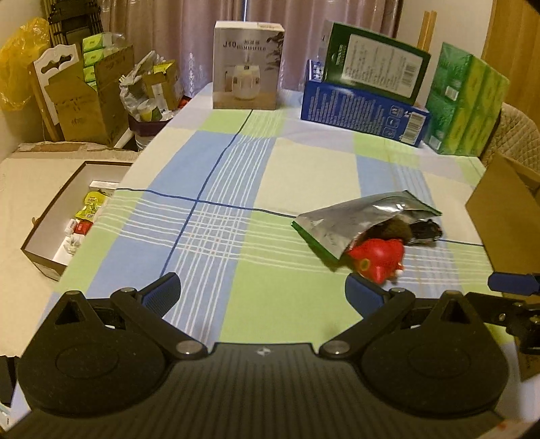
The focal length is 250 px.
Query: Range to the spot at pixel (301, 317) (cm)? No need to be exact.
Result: 22 cm
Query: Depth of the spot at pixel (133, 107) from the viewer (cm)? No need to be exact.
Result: 88 cm
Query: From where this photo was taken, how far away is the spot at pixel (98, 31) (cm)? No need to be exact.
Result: 109 cm
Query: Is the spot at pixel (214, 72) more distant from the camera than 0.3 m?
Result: yes
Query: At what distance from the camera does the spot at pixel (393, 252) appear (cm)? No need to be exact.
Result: 24 cm
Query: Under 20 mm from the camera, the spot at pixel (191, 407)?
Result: no
